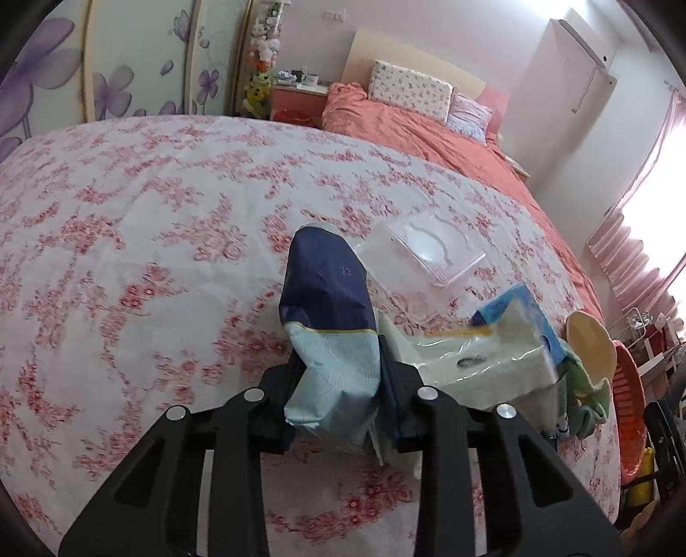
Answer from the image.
> How far back from the lens is point (470, 180), in m? Format: JSON
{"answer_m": 0.383}
> For this image, determine the depth of point (545, 138). I need it in m. Format: JSON
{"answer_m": 1.939}
> I'd like to know which is nearer the camera: point (316, 137) or point (533, 102). Format: JSON
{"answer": "point (316, 137)"}
> How far apart, point to point, are point (156, 216) and point (306, 319), in m? Format: JSON
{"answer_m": 0.155}
> How far does the camera sit from point (156, 216), in m? Format: JSON
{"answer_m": 0.164}
> Find the distance between point (306, 319) and the camera. I need it in m. Format: JSON
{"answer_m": 0.107}
> What is the distance between point (470, 180) and point (447, 401), measured point to point, in m? Format: JSON
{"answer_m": 0.415}
> How much distance separates the camera from point (447, 401), in m? Format: JSON
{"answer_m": 0.070}
